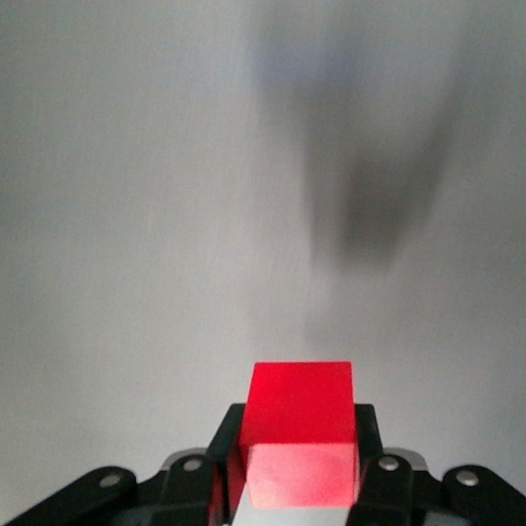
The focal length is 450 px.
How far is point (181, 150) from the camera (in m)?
0.179
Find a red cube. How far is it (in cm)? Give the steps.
Position in the image: (299, 427)
Edge pixels: (296, 362), (299, 506)
Size in the image = √((299 - 296)² + (506 - 362)²) = 144 px
True size ≈ 4.4 cm
Depth = focal length × true size / size in the image = 450 × 4.4 / 144 = 13.8 cm
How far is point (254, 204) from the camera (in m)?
0.191
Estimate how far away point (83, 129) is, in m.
0.175
